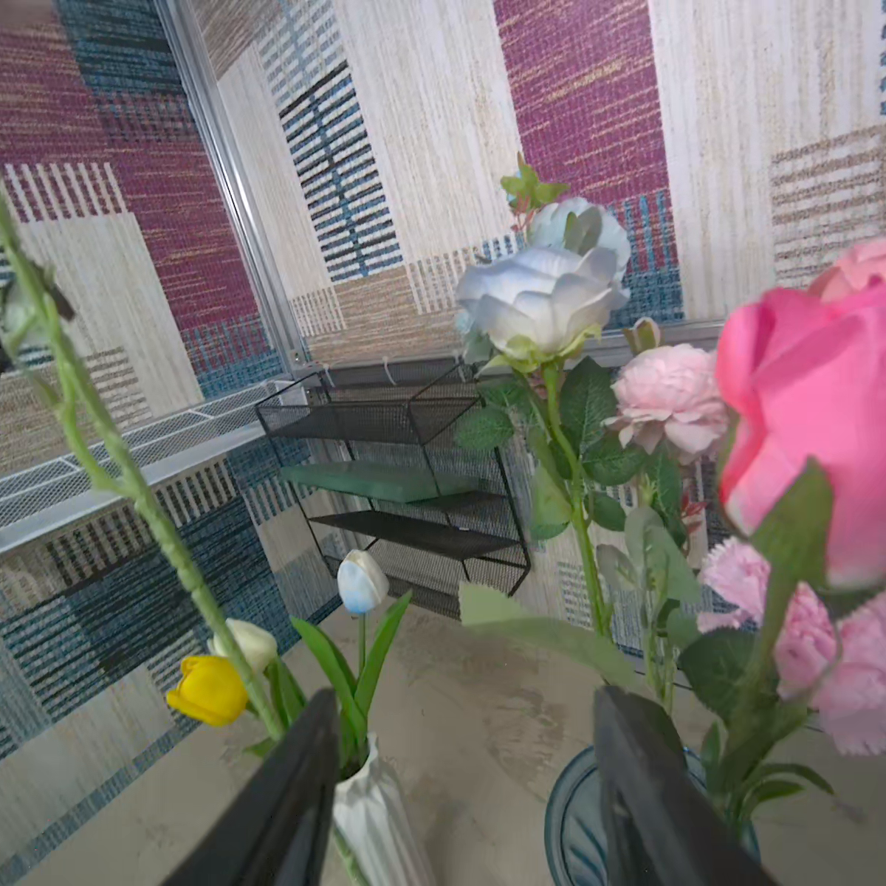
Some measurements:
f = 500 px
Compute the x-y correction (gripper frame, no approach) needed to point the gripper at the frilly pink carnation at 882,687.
5.0 inches to the right and 1.8 inches down
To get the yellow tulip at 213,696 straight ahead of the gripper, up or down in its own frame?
Down
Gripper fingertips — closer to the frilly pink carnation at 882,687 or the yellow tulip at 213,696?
The frilly pink carnation
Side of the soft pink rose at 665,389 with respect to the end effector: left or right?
Right
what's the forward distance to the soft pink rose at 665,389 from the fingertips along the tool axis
7.1 inches
